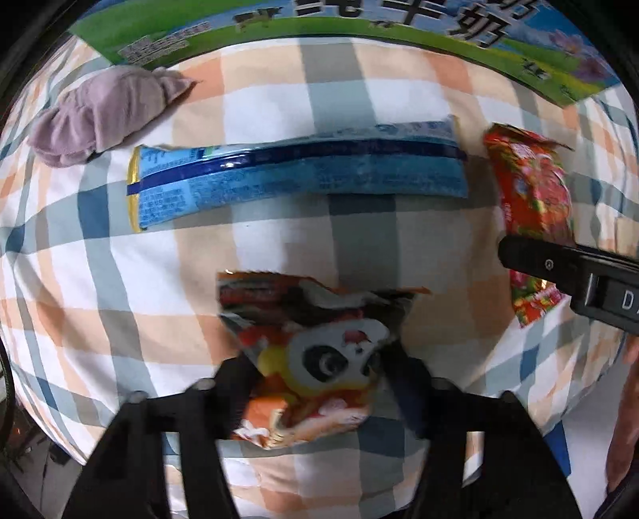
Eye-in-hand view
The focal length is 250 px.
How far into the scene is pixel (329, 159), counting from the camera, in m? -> 0.091 metres
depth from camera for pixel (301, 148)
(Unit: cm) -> 9.0 centimetres
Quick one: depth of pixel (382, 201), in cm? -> 9.8 centimetres
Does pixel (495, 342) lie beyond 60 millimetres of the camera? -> yes
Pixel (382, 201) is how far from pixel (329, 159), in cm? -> 2.8 centimetres
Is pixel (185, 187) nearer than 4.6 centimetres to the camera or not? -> no
